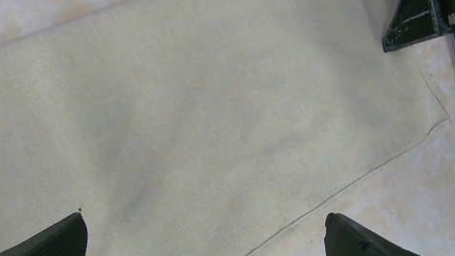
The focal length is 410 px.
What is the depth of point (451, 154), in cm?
46.4
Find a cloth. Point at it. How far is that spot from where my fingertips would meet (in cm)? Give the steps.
Where the fingertips would meet: at (205, 225), depth ≈ 14.9 cm
Cloth: at (180, 117), depth ≈ 34.4 cm
Ahead = object depth − fingertip depth = 34.4 − 14.9 = 19.5 cm
Right of the fingertips ≈ -2.1 cm
Down from the fingertips ≈ -6.5 cm
Straight-line distance = √(ahead² + right² + down²) = √(19.5² + (-2.1)² + (-6.5)²) = 20.7 cm
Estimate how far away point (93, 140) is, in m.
0.315
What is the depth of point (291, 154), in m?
0.381
